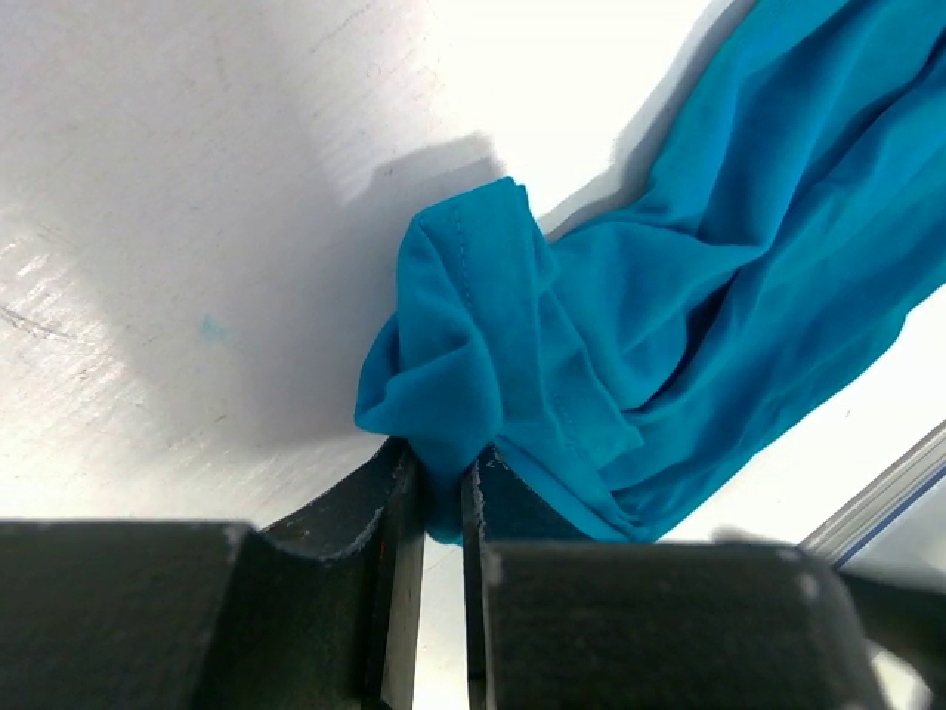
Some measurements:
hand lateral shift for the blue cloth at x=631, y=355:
right by 1.9 inches
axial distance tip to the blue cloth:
0.7 inches
